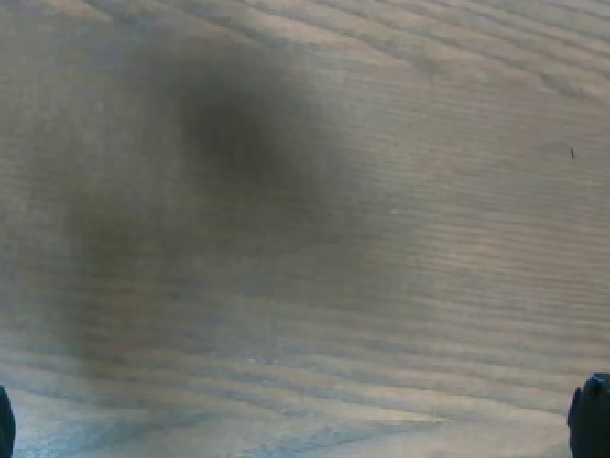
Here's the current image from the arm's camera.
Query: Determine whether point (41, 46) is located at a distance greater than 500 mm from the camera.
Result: No.
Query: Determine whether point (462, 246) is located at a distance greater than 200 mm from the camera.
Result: Yes.
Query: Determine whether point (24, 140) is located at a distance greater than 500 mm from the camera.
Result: No.
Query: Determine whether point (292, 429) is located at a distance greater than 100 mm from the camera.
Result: Yes.
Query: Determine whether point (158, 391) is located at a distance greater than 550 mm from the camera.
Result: No.
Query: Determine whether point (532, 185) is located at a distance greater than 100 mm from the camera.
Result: Yes.
